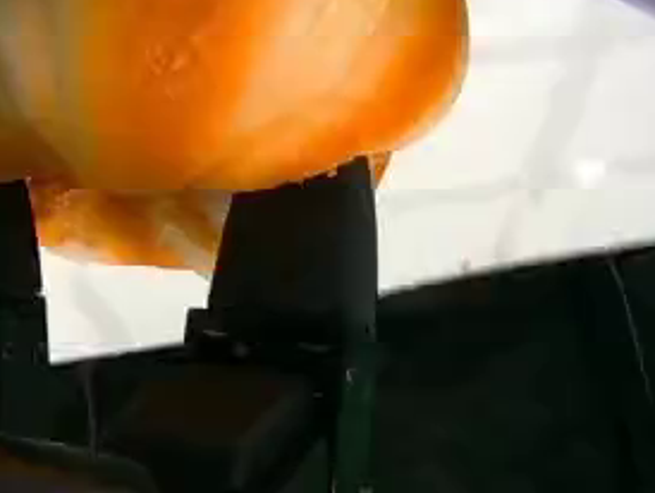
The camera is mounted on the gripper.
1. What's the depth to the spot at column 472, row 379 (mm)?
743mm
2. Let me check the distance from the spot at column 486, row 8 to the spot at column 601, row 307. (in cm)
54.6cm
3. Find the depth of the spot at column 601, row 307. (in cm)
74.7cm
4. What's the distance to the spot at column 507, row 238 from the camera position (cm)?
37.6cm
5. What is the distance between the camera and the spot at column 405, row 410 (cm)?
74.2cm
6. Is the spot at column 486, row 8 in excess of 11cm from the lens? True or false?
true
